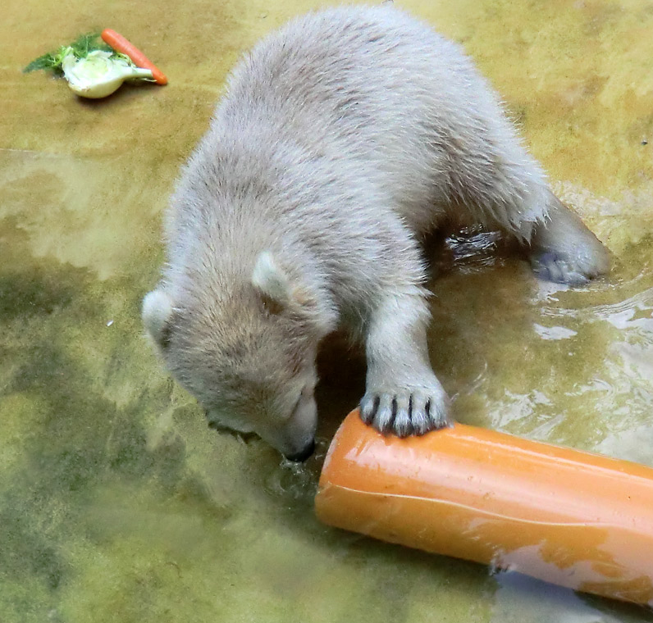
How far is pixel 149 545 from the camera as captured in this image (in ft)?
11.0

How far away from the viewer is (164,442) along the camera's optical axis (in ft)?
12.2

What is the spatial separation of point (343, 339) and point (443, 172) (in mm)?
1032

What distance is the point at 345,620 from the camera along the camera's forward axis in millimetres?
3035

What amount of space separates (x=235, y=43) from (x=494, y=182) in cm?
258

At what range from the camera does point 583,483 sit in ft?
9.24

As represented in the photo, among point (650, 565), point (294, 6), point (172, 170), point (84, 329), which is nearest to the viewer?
point (650, 565)

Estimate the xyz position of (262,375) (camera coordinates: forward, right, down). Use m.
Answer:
(3.01, -0.25, 0.24)

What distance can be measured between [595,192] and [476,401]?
63.0 inches

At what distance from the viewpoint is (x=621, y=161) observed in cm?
451

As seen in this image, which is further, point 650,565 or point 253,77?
point 253,77

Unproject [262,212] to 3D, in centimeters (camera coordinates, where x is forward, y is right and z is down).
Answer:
(337, -27, -42)

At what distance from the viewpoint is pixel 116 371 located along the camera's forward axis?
13.2 feet

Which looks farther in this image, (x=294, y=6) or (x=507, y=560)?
(x=294, y=6)

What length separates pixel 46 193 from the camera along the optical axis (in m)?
4.95

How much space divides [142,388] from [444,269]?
5.67ft

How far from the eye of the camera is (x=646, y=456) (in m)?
3.25

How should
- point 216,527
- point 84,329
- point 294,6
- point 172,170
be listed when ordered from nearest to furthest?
point 216,527
point 84,329
point 172,170
point 294,6

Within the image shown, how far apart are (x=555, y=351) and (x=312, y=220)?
4.36 ft

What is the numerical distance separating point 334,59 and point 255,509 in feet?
7.16

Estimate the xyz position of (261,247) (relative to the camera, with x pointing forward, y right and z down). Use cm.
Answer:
(325, -27, -26)

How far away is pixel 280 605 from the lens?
311cm

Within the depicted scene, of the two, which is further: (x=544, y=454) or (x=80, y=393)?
(x=80, y=393)
